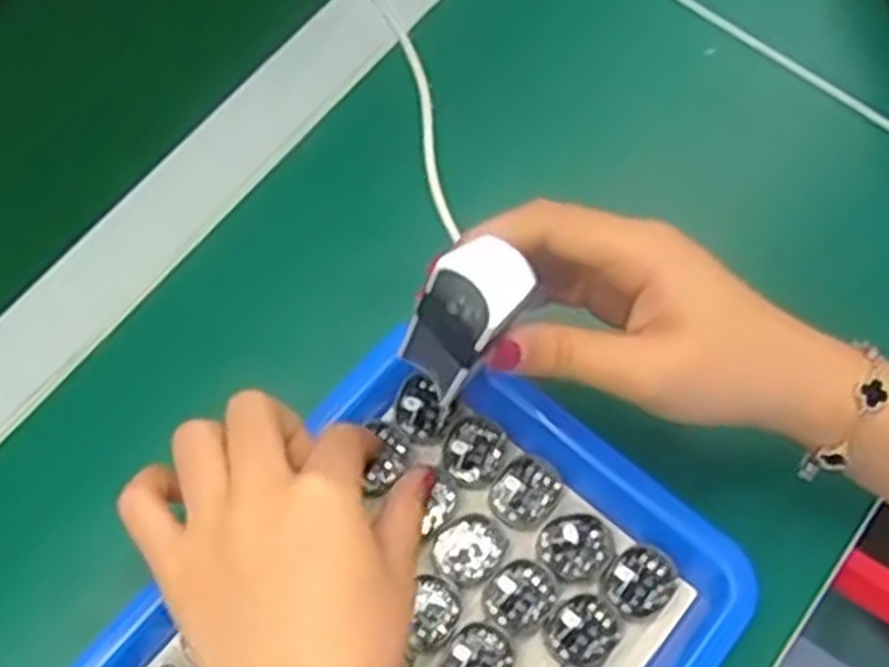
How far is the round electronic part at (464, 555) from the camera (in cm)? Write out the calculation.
Edges: (443, 576), (495, 523)
Physical size ≈ 2.9 cm
Apparent size = √((495 - 443)² + (576 - 523)²) = 74 px
Focal length ≈ 980 px
Depth = focal length · physical size / apparent size = 980 · 2.9 / 74 = 38.4 cm
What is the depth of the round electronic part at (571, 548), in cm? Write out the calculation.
Edges: (536, 547), (615, 547)
Physical size ≈ 3.1 cm
Apparent size = 615 - 536 = 79 px
Depth = focal length · physical size / apparent size = 980 · 3.1 / 79 = 38.5 cm
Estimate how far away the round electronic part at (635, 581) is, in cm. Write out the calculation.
Edges: (613, 606), (668, 557)
Physical size ≈ 2.8 cm
Apparent size = √((668 - 613)² + (606 - 557)²) = 74 px
Depth = focal length · physical size / apparent size = 980 · 2.8 / 74 = 37.1 cm
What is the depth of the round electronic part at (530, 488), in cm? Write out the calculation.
Edges: (546, 464), (504, 524)
Physical size ≈ 2.9 cm
Apparent size = √((546 - 504)² + (524 - 464)²) = 73 px
Depth = focal length · physical size / apparent size = 980 · 2.9 / 73 = 38.9 cm
